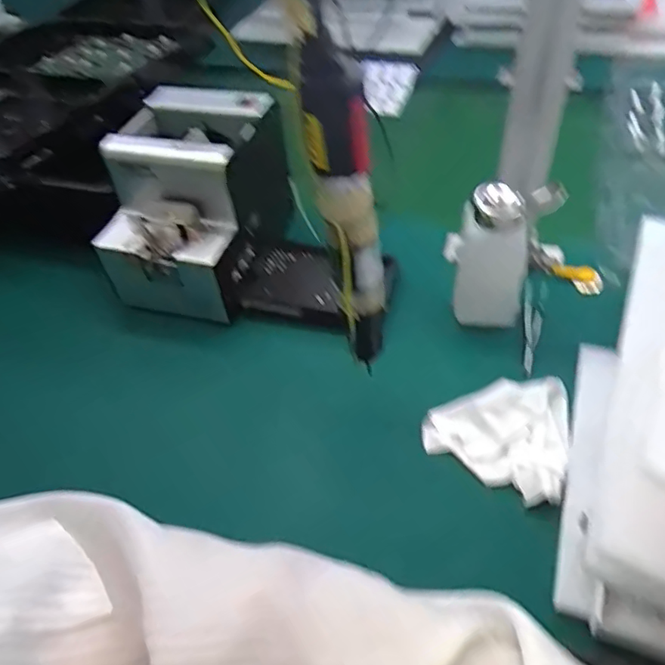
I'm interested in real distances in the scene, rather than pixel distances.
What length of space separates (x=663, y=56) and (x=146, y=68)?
763 millimetres

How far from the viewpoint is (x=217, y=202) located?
557 mm

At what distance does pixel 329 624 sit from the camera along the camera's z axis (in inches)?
8.87

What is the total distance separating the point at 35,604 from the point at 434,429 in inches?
12.67

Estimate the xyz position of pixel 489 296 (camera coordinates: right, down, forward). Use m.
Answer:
(0.137, -0.031, 0.523)

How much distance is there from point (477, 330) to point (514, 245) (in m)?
0.094

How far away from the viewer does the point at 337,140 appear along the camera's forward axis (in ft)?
1.028

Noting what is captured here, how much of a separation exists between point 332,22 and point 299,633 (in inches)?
28.85

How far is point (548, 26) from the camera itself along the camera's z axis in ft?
1.432

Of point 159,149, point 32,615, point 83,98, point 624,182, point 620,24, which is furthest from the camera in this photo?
point 620,24

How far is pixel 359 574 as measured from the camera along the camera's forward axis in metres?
0.264

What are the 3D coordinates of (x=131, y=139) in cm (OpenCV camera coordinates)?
(-18.3, -17.6, 54.3)

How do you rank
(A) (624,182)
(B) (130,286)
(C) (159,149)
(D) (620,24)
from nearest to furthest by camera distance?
(C) (159,149)
(B) (130,286)
(A) (624,182)
(D) (620,24)

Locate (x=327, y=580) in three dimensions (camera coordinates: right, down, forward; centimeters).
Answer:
(-0.2, 10.3, 24.9)

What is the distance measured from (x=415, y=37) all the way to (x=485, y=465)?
0.804m

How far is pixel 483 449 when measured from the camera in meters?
0.454

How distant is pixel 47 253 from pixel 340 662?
0.659m

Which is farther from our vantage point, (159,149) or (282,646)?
(159,149)

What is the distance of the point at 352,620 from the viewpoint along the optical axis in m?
0.232

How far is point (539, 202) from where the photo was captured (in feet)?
1.476

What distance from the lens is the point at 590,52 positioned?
0.838 metres

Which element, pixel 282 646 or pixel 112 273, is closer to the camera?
pixel 282 646

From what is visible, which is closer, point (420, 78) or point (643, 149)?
point (643, 149)
